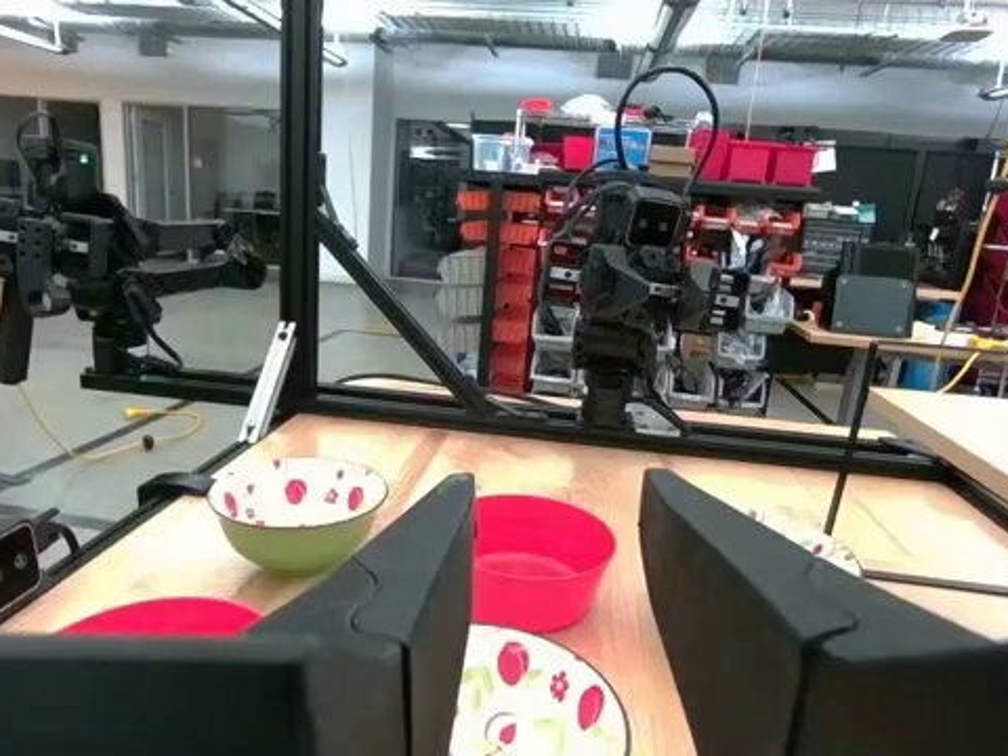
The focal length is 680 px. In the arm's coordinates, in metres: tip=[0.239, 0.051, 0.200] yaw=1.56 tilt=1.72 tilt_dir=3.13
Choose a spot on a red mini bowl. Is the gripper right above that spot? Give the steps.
Red mini bowl: at (540, 538)
Going straight down, the gripper lands: below the picture
Gap right in the picture ≈ 0.038 m
Gap up in the picture ≈ 0.361 m
Picture right, in the arm's axes = (cos(yaw), sin(yaw)) = (cos(1.56), sin(1.56)) = (0.011, 1.000)
Picture up, in the arm's axes = (-sin(yaw), cos(yaw)) = (-1.000, 0.011)
Move = gap right · picture right + gap up · picture up = 0.038 · (0.011, 1.000) + 0.361 · (-1.000, 0.011) = (-0.361, 0.042) m
New position = tip + move = (0.239, 0.051) + (-0.361, 0.042) = (-0.122, 0.093) m
Length of the move = √((-0.361)² + 0.042²) = 0.363 m
Lined up (within 0.02 m)? 0.363 ≥ 0.02, so no
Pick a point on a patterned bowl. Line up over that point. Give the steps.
Patterned bowl: at (295, 505)
Going straight down, the gripper lands: below the picture
Gap right in the picture ≈ -0.149 m
Gap up in the picture ≈ 0.383 m
Picture right, in the arm's axes = (cos(yaw), sin(yaw)) = (cos(1.56), sin(1.56)) = (0.011, 1.000)
Picture up, in the arm's axes = (-sin(yaw), cos(yaw)) = (-1.000, 0.011)
Move = gap right · picture right + gap up · picture up = -0.149 · (0.011, 1.000) + 0.383 · (-1.000, 0.011) = (-0.385, -0.145) m
New position = tip + move = (0.239, 0.051) + (-0.385, -0.145) = (-0.146, -0.094) m
Length of the move = √((-0.385)² + (-0.145)²) = 0.411 m
Lined up to begin with (within 0.02 m)? 0.411 ≥ 0.02, so no
